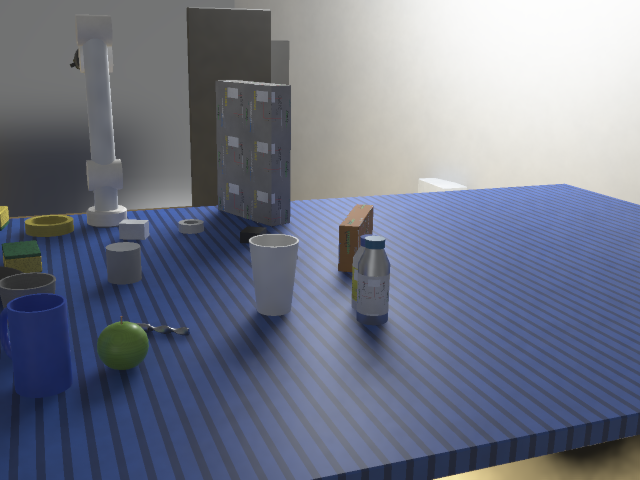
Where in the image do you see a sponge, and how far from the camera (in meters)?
[22, 256], 1.293 meters

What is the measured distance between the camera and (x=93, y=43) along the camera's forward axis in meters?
1.578

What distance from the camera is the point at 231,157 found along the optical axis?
173.2cm

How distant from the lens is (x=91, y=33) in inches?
61.82

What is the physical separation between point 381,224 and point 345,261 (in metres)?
0.375

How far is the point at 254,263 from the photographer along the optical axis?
1.116 m

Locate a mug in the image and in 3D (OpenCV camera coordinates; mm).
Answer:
(38, 344), at (-324, 120, 848)

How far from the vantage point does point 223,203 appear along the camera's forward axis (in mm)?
1789

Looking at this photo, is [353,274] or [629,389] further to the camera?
[353,274]

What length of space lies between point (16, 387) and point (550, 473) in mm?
1956

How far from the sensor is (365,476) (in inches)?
28.95

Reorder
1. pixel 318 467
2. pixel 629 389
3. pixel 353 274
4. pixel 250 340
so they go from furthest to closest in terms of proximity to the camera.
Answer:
pixel 353 274 → pixel 250 340 → pixel 629 389 → pixel 318 467

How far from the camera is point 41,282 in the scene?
1031 millimetres

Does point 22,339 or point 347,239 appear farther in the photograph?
point 347,239

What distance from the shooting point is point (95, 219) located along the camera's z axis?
161.6 centimetres

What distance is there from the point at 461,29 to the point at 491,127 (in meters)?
0.599

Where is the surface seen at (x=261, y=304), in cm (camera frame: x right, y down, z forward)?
(-9.0, 9.9, 113.2)

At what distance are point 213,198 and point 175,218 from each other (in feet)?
4.767

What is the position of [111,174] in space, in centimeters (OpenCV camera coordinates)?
(-45.5, -14.3, 160.6)
